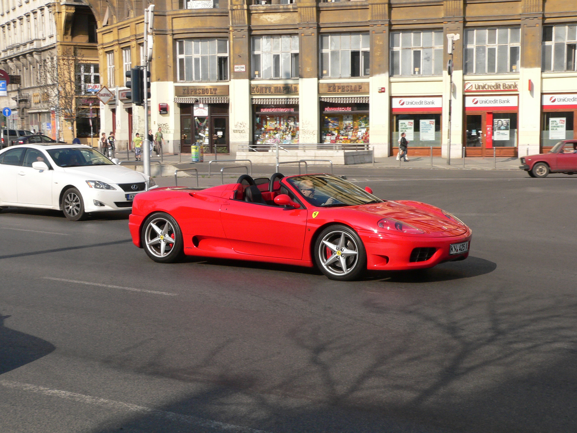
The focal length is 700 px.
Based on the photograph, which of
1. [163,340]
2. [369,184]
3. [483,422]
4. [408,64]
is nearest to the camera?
[483,422]

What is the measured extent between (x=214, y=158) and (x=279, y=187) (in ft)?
117

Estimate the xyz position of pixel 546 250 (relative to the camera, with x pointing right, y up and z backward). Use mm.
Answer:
(3804, -502, -10242)

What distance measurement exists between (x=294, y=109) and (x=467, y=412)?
42838 mm

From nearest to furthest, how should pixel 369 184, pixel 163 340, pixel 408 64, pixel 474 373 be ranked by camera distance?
pixel 474 373 < pixel 163 340 < pixel 369 184 < pixel 408 64

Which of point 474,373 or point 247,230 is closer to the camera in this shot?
point 474,373

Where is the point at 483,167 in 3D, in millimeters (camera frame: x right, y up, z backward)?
(9903, 2506, -35406)

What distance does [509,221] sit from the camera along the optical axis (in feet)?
45.2

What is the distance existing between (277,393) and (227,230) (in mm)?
4405

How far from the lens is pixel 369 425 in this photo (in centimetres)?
394

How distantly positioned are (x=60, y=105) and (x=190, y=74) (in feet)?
34.5

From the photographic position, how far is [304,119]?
45.2 metres

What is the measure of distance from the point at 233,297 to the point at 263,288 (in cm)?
54

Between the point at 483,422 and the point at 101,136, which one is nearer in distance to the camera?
the point at 483,422

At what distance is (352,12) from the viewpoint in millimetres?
43688

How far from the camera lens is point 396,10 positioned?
42.9m

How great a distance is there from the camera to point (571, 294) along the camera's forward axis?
23.8ft

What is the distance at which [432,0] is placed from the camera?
42.0 meters

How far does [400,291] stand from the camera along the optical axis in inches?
295

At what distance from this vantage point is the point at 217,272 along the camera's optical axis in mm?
8688

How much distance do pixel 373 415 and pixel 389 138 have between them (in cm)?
4056

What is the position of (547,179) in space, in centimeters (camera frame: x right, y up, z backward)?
(933, 134, -2505)

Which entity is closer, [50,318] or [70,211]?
[50,318]
